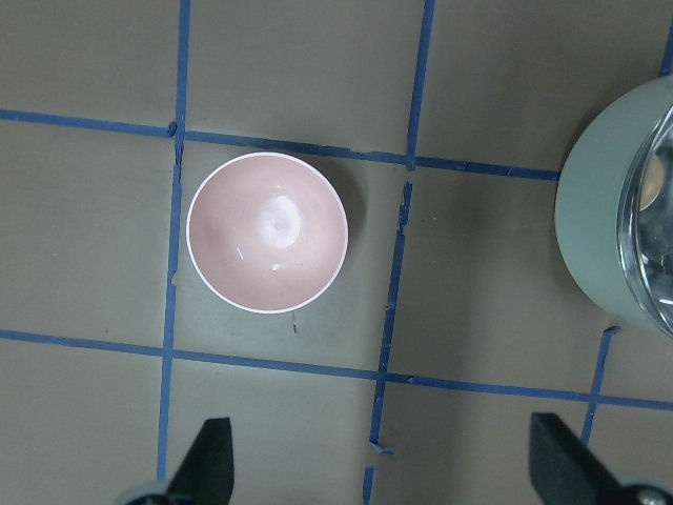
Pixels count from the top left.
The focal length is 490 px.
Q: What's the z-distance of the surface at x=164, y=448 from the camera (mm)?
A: 558
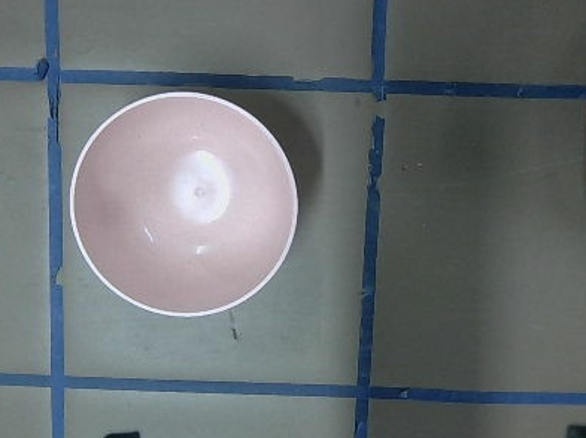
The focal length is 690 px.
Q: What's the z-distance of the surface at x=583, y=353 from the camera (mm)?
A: 534
